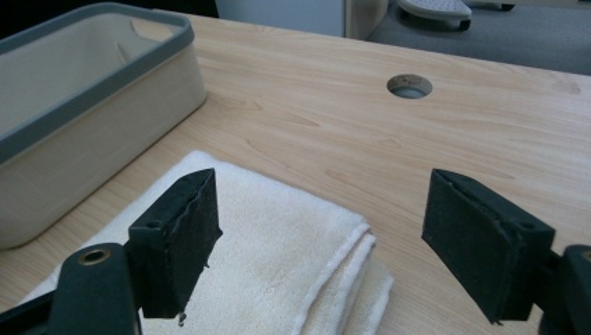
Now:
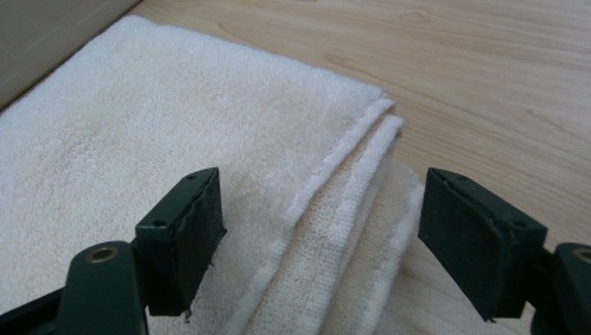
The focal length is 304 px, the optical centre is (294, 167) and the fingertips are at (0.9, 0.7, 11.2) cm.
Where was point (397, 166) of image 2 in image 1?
[375, 264]
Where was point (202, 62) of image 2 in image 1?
[249, 192]
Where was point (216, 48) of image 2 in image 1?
[258, 183]
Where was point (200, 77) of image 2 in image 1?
[247, 203]
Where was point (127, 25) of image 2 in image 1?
[196, 161]
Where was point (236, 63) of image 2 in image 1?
[271, 195]
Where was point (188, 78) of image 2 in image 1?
[240, 203]
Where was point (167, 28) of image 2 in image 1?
[225, 165]
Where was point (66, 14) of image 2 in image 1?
[137, 134]
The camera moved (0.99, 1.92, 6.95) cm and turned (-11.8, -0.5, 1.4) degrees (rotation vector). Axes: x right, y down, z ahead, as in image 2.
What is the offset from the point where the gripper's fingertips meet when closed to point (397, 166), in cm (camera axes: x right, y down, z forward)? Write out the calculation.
In image 1: (375, 264)
Lens distortion: small
Without the rotation = (375, 264) rotated by (11.8, 0.5, -1.4) degrees = (376, 197)
Disparity in y = 197 - 166 = 31 px
Pixels from centre = 197 - 167 = 30 px
Depth = (focal length * move down - pixels from centre * move ahead) / disparity = (304 * 1.92 - 30 * 6.95) / 31 = (583.68 - 208.5) / 31 = 375.18 / 31 = 12.1 cm
Right of the camera = (x - centre x) * depth / focal length = (397 - 294) * 12.1 / 304 = 4.1 cm
Down from the camera = (y - centre y) * depth / focal length = (166 - 167) * 12.1 / 304 = 0.0 cm
Offset = (right, down, depth) - fingertips = (4.1, 0.0, 12.1) - (0.9, 0.7, 11.2) = (3.2, -0.7, 0.9) cm
Would the fingertips close on that exact spot? maybe
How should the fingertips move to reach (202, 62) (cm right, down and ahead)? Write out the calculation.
In image 1: (249, 192)
Lens distortion: small
Without the rotation = (249, 192) rotated by (11.8, 0.5, -1.4) degrees = (251, 130)
Disparity in y = 130 - 62 = 68 px
Pixels from centre = 130 - 167 = -37 px
Depth = (focal length * move down - pixels from centre * move ahead) / disparity = (304 * 1.92 - (-37) * 6.95) / 68 = (583.68 - (-257.15)) / 68 = 840.83 / 68 = 12.4 cm
Right of the camera = (x - centre x) * depth / focal length = (202 - 294) * 12.4 / 304 = -3.8 cm
Down from the camera = (y - centre y) * depth / focal length = (62 - 167) * 12.4 / 304 = -4.3 cm
Offset = (right, down, depth) - fingertips = (-3.8, -4.3, 12.4) - (0.9, 0.7, 11.2) = (-4.7, -5.0, 1.2) cm
Would the fingertips close on that exact spot? no
